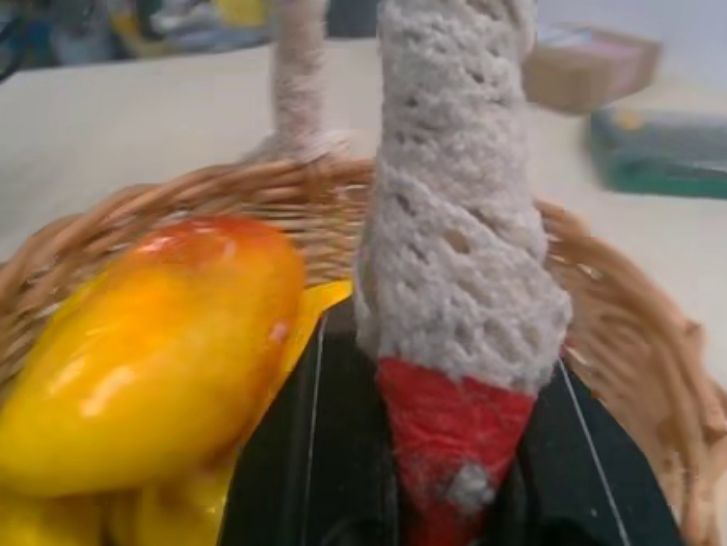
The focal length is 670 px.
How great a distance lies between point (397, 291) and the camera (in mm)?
61

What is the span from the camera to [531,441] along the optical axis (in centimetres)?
6.2

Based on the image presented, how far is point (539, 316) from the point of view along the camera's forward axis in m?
0.06

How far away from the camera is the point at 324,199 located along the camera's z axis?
0.27 m

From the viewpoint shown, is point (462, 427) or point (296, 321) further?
point (296, 321)

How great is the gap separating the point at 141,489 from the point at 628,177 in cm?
44.3

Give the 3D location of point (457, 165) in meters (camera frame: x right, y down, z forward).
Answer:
(0.009, -0.010, 0.062)

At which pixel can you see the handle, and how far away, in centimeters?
[450, 197], 6.1 centimeters

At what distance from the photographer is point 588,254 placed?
0.24 meters

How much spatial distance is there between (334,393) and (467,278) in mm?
18

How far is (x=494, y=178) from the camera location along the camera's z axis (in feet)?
0.20

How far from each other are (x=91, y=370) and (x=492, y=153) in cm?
11.7

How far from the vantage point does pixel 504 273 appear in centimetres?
6.0

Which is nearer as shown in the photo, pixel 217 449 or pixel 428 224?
pixel 428 224

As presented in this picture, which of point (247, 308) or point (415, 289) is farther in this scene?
point (247, 308)

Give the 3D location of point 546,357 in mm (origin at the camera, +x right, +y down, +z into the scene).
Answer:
(17, 8, 61)

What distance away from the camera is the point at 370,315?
0.215 ft

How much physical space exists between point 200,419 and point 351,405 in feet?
0.33
